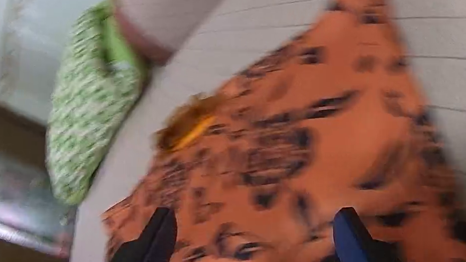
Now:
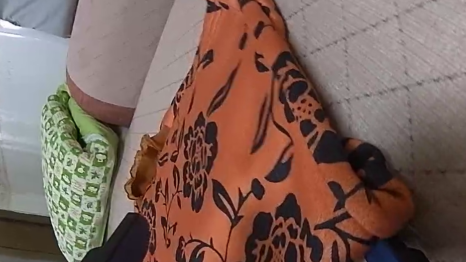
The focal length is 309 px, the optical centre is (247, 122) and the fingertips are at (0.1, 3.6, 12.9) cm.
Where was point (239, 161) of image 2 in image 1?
[339, 186]
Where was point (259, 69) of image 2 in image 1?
[389, 110]
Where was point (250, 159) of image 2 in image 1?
[355, 191]
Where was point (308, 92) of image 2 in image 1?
[450, 164]
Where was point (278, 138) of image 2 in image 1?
[403, 191]
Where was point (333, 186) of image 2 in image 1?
[458, 261]
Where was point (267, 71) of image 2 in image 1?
[400, 117]
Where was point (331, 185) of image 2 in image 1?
[456, 260]
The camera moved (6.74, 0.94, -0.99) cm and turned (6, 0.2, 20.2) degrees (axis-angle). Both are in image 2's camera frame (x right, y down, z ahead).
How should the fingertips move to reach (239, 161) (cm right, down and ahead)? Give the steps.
Match in image 1: (339, 186)
Lens distortion: small
With the camera's turn undone = (339, 186) rotated by (-6, -0.2, -20.2) degrees = (362, 183)
Shift in x = 362 − 239 = 123 px
Pixels from centre = 362 − 247 = 115 px
Depth = (focal length × move right − pixels from centre × move ahead) ÷ shift = (309 × 6.74 − 115 × (-0.99)) ÷ 123 = (2082.66 − (-113.85)) ÷ 123 = 2196.51 ÷ 123 = 17.9 cm
Right of the camera = (x − centre x) × depth ÷ focal length = (239 − 247) × 17.9 ÷ 309 = -0.5 cm
Down from the camera = (y − centre y) × depth ÷ focal length = (161 − 122) × 17.9 ÷ 309 = 2.3 cm
From the fingertips = (right, down, depth) − fingertips = (-0.5, 2.3, 17.9) − (0.1, 3.6, 12.9) = (-0.6, -1.3, 5.0) cm
Would the fingertips close on that exact spot? no
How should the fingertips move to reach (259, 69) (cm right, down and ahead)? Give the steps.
Match in image 1: (389, 110)
Lens distortion: large, but it has little effect on this depth
With the camera's turn undone = (389, 110) rotated by (-6, -0.2, -20.2) degrees = (380, 94)
Shift in x = 380 − 259 = 121 px
Pixels from centre = 380 − 247 = 133 px
Depth = (focal length × move right − pixels from centre × move ahead) ÷ shift = (309 × 6.74 − 133 × (-0.99)) ÷ 121 = (2082.66 − (-131.67)) ÷ 121 = 2214.33 ÷ 121 = 18.3 cm
Right of the camera = (x − centre x) × depth ÷ focal length = (259 − 247) × 18.3 ÷ 309 = 0.7 cm
Down from the camera = (y − centre y) × depth ÷ focal length = (69 − 122) × 18.3 ÷ 309 = -3.1 cm
From the fingertips = (right, down, depth) − fingertips = (0.7, -3.1, 18.3) − (0.1, 3.6, 12.9) = (0.6, -6.7, 5.4) cm
Would the fingertips close on that exact spot? no
